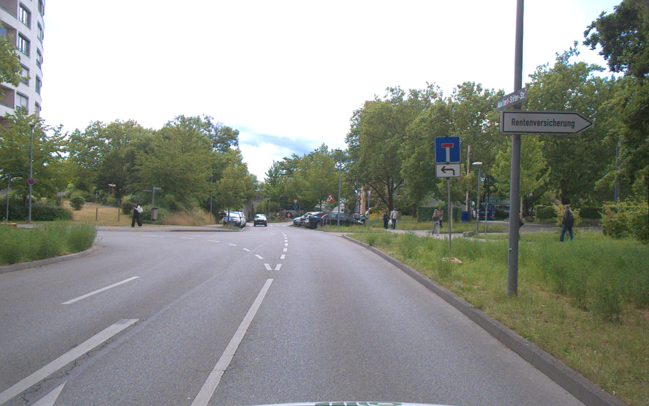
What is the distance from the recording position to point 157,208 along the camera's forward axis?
4036 cm

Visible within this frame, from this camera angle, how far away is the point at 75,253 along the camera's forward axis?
14.9 meters

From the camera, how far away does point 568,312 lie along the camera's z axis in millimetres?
7101

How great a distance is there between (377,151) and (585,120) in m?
61.2

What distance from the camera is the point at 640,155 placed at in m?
13.6

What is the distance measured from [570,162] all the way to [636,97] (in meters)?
37.2

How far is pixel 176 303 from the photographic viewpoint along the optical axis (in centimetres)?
828

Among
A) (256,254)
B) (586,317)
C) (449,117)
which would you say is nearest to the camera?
(586,317)

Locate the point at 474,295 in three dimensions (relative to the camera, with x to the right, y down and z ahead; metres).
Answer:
(2.34, 1.48, 8.82)

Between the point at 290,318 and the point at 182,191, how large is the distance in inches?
1536

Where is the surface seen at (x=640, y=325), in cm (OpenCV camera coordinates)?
(369, 143, 649)

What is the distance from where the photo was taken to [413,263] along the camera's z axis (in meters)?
13.4

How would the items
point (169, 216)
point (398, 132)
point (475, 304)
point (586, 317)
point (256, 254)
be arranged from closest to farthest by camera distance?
point (586, 317) < point (475, 304) < point (256, 254) < point (169, 216) < point (398, 132)

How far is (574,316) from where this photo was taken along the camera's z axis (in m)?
6.92

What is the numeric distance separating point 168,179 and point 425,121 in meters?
24.9

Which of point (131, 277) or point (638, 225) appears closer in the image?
point (131, 277)

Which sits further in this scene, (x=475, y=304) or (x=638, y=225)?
(x=638, y=225)

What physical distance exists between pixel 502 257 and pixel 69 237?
12338mm

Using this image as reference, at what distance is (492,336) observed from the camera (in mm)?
6524

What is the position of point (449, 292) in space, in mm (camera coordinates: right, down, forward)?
(1996, 1476, 9140)

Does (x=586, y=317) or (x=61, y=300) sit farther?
(x=61, y=300)

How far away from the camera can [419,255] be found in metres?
14.1

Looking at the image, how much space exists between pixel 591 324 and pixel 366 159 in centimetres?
7074
